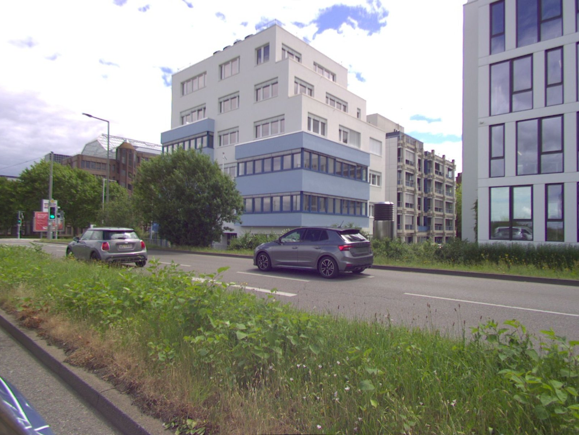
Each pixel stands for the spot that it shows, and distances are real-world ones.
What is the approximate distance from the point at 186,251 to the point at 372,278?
1306cm

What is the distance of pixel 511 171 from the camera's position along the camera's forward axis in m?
19.8

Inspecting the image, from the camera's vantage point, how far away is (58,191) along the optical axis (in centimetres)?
6610

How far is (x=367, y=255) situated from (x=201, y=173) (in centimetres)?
1464

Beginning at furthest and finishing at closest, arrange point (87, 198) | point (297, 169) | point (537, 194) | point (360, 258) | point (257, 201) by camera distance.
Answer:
point (87, 198) > point (257, 201) > point (297, 169) > point (537, 194) > point (360, 258)

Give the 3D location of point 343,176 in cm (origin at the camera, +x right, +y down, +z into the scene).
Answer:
(530, -393, 3550)

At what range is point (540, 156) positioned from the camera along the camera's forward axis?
18975 millimetres

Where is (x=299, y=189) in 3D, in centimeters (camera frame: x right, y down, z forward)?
(90, -237, 3087)

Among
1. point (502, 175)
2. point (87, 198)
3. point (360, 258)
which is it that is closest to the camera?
point (360, 258)

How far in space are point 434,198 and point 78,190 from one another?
66337 mm

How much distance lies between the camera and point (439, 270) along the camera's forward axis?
10626 millimetres

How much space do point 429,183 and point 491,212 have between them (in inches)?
1987

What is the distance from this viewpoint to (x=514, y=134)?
19.7 metres

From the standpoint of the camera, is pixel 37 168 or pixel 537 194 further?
pixel 37 168

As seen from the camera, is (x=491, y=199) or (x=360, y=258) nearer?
(x=360, y=258)

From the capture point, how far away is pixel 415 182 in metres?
61.5

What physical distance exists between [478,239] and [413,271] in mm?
12620

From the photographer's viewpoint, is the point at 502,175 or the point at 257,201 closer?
the point at 502,175

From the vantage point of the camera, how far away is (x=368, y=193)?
3911 centimetres

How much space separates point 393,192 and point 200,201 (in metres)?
43.5

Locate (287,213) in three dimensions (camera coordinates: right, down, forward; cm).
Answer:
(-17, -31, 3173)

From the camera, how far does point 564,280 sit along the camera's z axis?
28.3 feet

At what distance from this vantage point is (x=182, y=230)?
21.2 m
